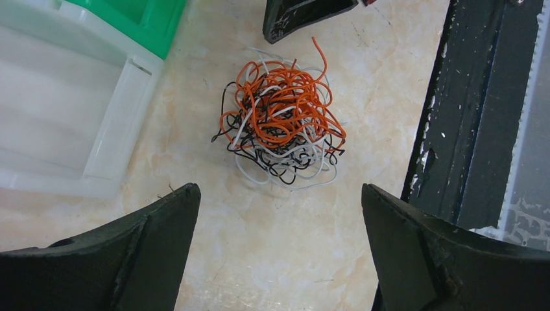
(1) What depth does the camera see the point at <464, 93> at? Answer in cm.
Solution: Around 32.2 centimetres.
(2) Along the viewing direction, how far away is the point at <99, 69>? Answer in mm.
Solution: Somewhere near 247 millimetres.
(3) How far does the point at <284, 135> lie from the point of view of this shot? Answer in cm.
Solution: That's 21.9 centimetres.
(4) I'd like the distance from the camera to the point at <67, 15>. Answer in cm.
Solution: It's 17.6 centimetres away.
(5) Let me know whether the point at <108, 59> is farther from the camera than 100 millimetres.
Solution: Yes
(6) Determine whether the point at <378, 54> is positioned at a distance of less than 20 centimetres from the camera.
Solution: No
